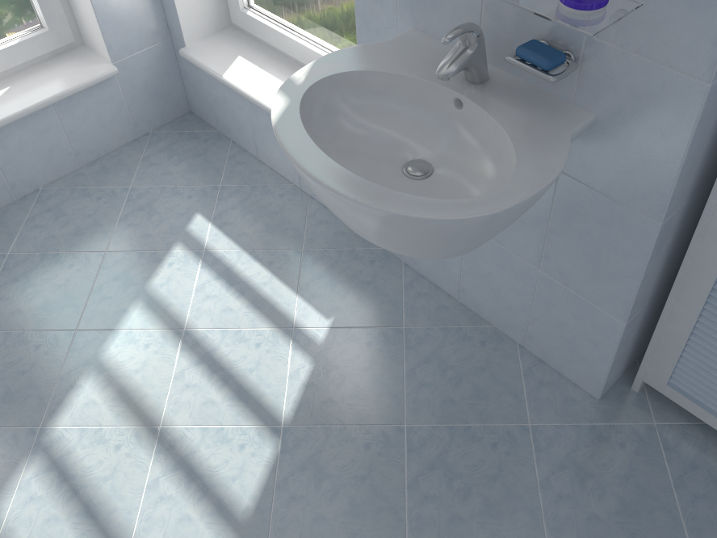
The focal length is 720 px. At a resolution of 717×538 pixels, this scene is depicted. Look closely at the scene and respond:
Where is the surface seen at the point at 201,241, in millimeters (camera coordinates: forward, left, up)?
(2451, 533, 95)

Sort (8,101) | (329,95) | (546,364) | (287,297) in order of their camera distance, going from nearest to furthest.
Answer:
(329,95) → (546,364) → (287,297) → (8,101)

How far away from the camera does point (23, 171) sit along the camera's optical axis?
260 cm

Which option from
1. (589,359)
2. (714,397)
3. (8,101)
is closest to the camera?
(714,397)

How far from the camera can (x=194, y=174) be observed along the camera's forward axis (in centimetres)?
270

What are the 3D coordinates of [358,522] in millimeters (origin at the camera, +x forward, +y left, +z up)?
(1756, -1, -618)

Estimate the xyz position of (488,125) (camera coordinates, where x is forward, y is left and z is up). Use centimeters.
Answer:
(147, -27, 30)

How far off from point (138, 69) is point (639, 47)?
198 centimetres

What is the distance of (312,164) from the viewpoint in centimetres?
137

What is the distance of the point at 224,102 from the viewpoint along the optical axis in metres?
2.69

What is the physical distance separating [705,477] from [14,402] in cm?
187

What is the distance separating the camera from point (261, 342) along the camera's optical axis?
2146 mm

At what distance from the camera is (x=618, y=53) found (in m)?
1.31

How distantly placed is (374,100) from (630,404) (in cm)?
108

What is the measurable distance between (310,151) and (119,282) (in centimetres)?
119

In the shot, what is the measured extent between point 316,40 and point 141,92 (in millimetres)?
786

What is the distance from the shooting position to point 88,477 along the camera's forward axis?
1.88m

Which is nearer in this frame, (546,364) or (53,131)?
(546,364)

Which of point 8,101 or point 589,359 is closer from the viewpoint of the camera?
point 589,359

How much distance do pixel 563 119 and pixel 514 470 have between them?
2.98ft

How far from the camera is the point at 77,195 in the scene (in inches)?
104

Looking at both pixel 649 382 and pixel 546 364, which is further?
pixel 546 364

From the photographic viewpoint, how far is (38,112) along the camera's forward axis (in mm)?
2524
